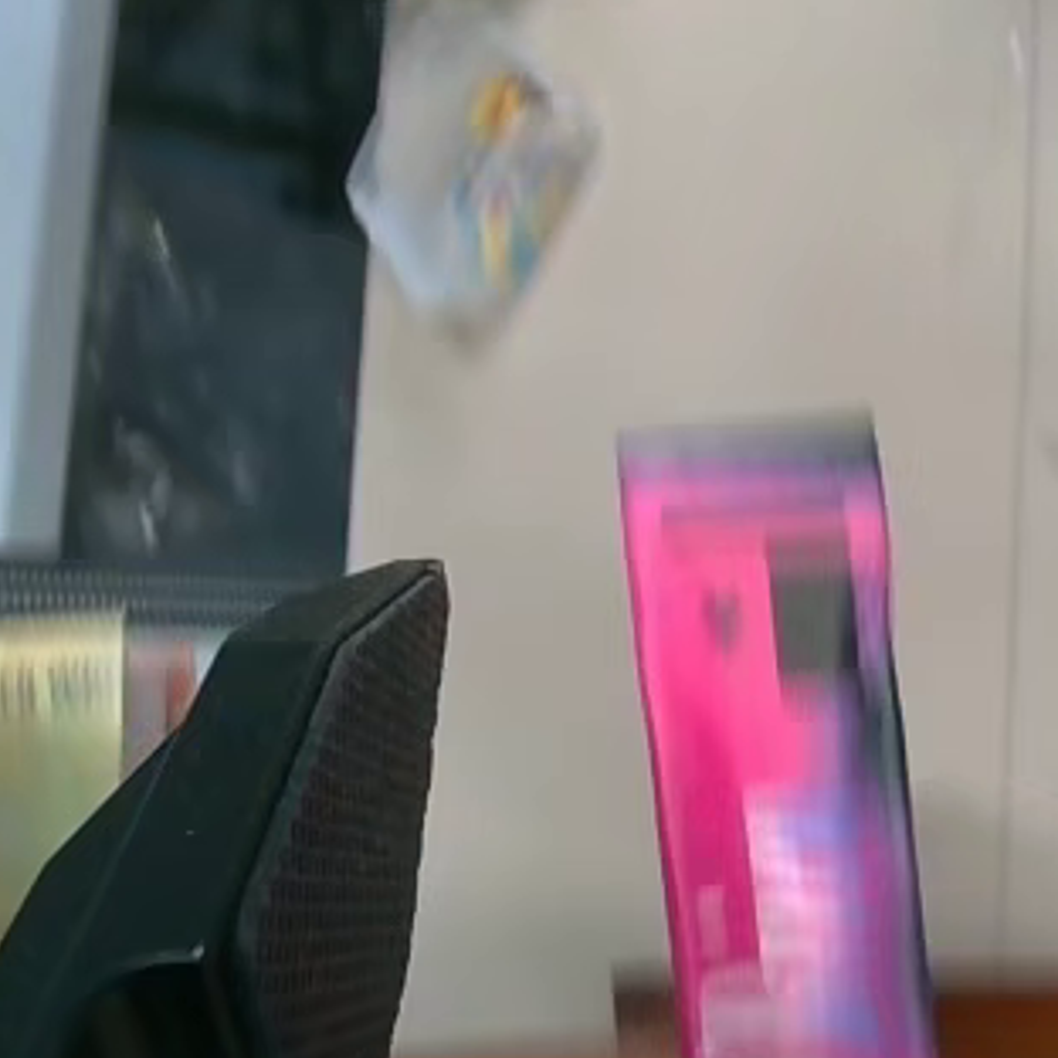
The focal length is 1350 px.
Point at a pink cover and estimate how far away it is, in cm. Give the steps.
Position in the image: (747, 761)
Edge pixels: (666, 863), (910, 840)
Span in pixels = √((910 - 666)² + (863 - 840)²) = 245 px
Real span ≈ 2.2 cm
Depth = focal length × real span / span in pixels = 1350 × 2.2 / 245 = 12.1 cm
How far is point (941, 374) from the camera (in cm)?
38.9
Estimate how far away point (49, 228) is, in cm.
71.5
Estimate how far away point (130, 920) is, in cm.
6.2
